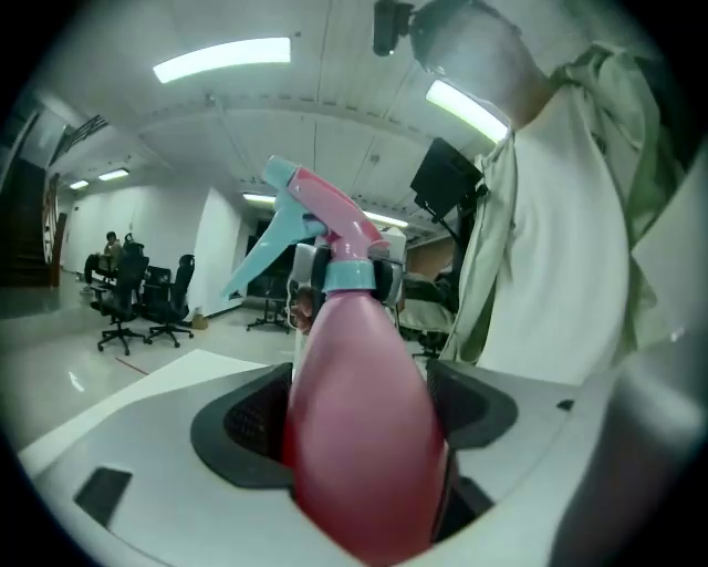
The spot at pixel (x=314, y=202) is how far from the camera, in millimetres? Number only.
100

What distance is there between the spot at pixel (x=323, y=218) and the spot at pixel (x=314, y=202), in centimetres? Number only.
1.3

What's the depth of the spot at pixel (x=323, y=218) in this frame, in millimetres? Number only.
100

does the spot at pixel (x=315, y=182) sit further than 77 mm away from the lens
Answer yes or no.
yes

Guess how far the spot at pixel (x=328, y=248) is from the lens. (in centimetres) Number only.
9.7

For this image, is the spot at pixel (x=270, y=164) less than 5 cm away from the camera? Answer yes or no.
no

